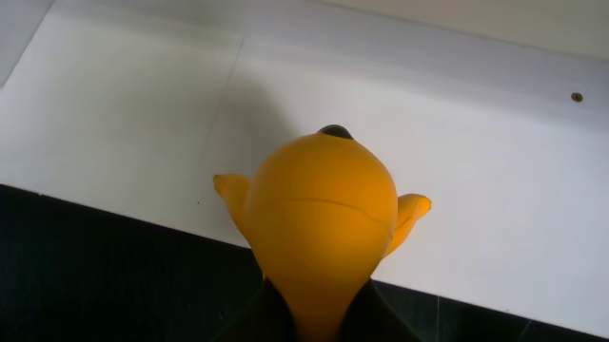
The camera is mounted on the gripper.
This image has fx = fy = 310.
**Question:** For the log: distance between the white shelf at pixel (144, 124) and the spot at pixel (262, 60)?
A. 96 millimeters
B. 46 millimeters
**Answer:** A

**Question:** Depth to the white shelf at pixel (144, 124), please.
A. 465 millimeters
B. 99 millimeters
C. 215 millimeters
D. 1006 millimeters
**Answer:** C

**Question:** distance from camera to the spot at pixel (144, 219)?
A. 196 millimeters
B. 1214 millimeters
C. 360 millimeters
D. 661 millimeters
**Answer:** A

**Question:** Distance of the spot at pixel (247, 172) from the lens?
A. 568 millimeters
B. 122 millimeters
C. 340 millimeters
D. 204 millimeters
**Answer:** D

